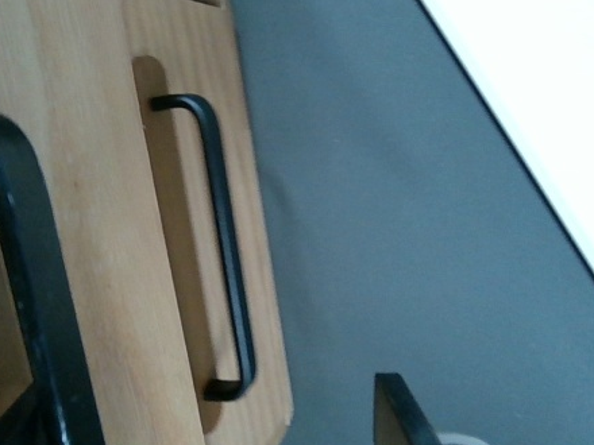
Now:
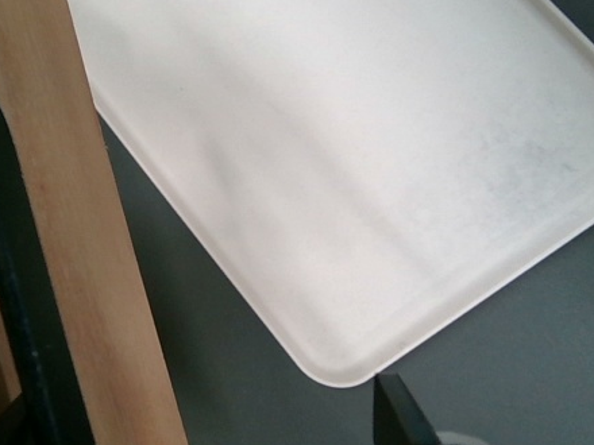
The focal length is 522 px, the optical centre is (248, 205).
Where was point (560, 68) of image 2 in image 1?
out of view
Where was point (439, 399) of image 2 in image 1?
out of view
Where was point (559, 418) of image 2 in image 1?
out of view
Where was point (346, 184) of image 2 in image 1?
out of view
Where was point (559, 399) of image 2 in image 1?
out of view
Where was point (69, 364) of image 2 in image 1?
on the gripper
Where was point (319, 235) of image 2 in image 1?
out of view
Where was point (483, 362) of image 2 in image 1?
out of view
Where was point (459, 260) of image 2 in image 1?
out of view
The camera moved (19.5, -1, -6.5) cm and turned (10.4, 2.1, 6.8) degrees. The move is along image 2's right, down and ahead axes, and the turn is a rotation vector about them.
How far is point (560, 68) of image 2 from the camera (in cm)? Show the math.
Match in image 1: out of view, so can't triangulate
Depth ~ 30.4 cm
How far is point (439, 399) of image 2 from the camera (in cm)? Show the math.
Match in image 1: out of view, so can't triangulate
Depth ~ 34.9 cm
